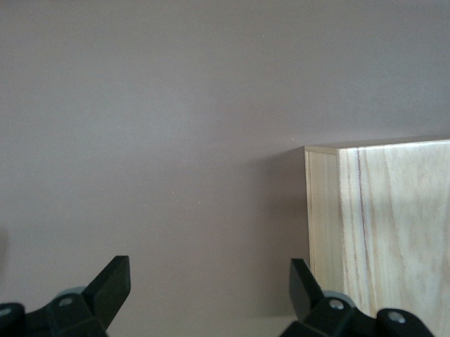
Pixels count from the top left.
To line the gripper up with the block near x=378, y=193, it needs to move 0.243 meters right.
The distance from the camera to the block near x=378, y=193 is 0.416 meters.
